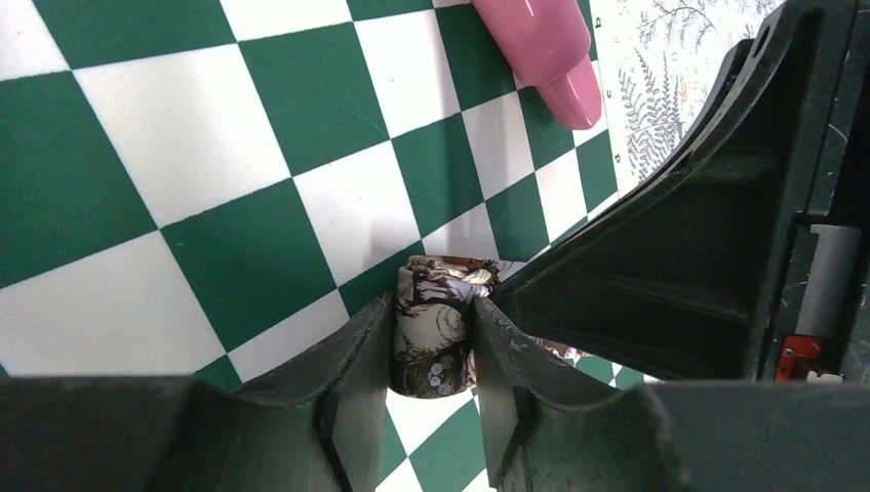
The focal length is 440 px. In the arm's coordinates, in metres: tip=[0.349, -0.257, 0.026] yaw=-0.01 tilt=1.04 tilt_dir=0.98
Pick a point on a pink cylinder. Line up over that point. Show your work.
Pink cylinder: pixel (539, 31)
Spot straight below the gripper: (406, 300)
Gap right in the image ~ 0.038 m
Gap up in the image ~ 0.096 m
Image right, in the arm's axes = (cos(yaw), sin(yaw)) = (cos(-0.01), sin(-0.01)) = (1.000, -0.010)
Image up, in the arm's axes = (-sin(yaw), cos(yaw)) = (0.010, 1.000)
Move = gap right * image right + gap up * image up = 0.038 * (1.000, -0.010) + 0.096 * (0.010, 1.000) = (0.039, 0.096) m
New position = tip + move = (0.349, -0.257) + (0.039, 0.096) = (0.388, -0.161) m
Distance to move = sqrt(0.039**2 + 0.096**2) = 0.104 m
Lined up before moving (within 0.02 m)? 0.104 >= 0.02, so no
